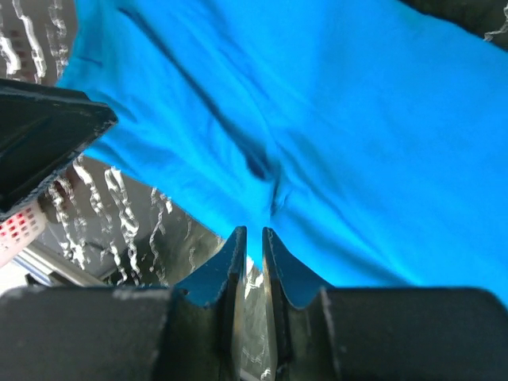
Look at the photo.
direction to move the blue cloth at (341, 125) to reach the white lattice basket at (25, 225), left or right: left
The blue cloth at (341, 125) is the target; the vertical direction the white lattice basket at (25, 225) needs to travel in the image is up.
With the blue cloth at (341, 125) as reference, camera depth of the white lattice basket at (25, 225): farther.
